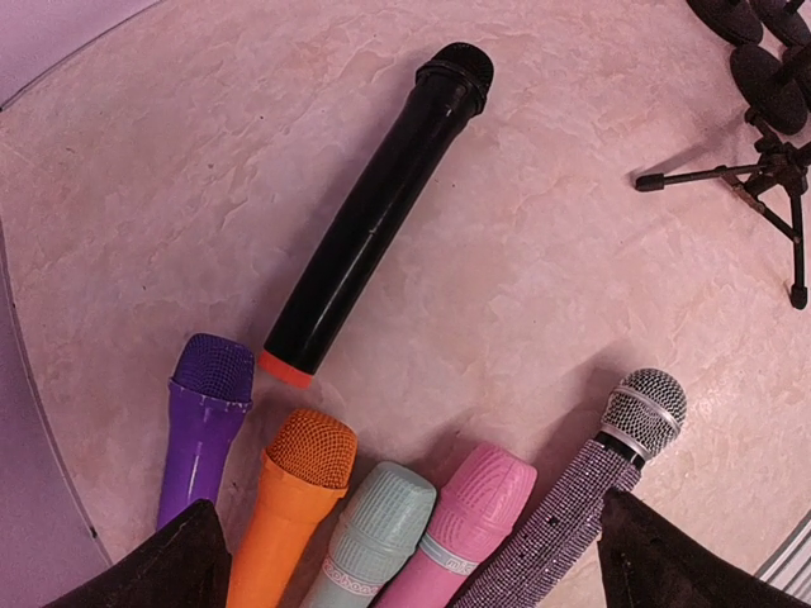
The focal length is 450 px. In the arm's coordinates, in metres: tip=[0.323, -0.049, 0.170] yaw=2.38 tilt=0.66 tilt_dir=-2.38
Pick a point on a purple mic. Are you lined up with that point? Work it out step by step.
Purple mic: pixel (643, 418)
Where the gripper would land if lowered vertically: (401, 448)
Error right in the image ≈ 0.133 m
Error up in the image ≈ 0.010 m
Image right, in the arm's axes = (cos(yaw), sin(yaw)) = (cos(2.38), sin(2.38)) = (-0.724, 0.690)
Image up, in the arm's axes = (-sin(yaw), cos(yaw)) = (-0.690, -0.724)
Move = error right × image right + error up × image up = 0.133 × (-0.724, 0.690) + 0.010 × (-0.690, -0.724) = (-0.103, 0.085) m
Target = tip + move = (0.323, -0.049) + (-0.103, 0.085) = (0.220, 0.036) m
Distance to move = √((-0.103)² + 0.085²) = 0.134 m
Lined up (within 0.02 m)? 0.134 ≥ 0.02, so no
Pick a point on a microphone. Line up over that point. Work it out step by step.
Microphone: pixel (449, 94)
Where the gripper would land if lowered vertically: (401, 448)
Error right in the image ≈ 0.033 m
Error up in the image ≈ 0.206 m
Image right, in the arm's axes = (cos(yaw), sin(yaw)) = (cos(2.38), sin(2.38)) = (-0.724, 0.690)
Image up, in the arm's axes = (-sin(yaw), cos(yaw)) = (-0.690, -0.724)
Move = error right × image right + error up × image up = 0.033 × (-0.724, 0.690) + 0.206 × (-0.690, -0.724) = (-0.166, -0.126) m
Target = tip + move = (0.323, -0.049) + (-0.166, -0.126) = (0.157, -0.175) m
Distance to move = √((-0.166)² + (-0.126)²) = 0.208 m
Lined up before the move (within 0.02 m)? 0.208 ≥ 0.02, so no
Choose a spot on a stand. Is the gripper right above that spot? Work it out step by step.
Stand: pixel (783, 164)
Where the gripper would land if lowered vertically: (401, 448)
Error right in the image ≈ 0.291 m
Error up in the image ≈ 0.178 m
Image right, in the arm's axes = (cos(yaw), sin(yaw)) = (cos(2.38), sin(2.38)) = (-0.724, 0.690)
Image up, in the arm's axes = (-sin(yaw), cos(yaw)) = (-0.690, -0.724)
Move = error right × image right + error up × image up = 0.291 × (-0.724, 0.690) + 0.178 × (-0.690, -0.724) = (-0.334, 0.072) m
Target = tip + move = (0.323, -0.049) + (-0.334, 0.072) = (-0.011, 0.023) m
Distance to move = √((-0.334)² + 0.072²) = 0.342 m
Lined up (within 0.02 m)? 0.342 ≥ 0.02, so no
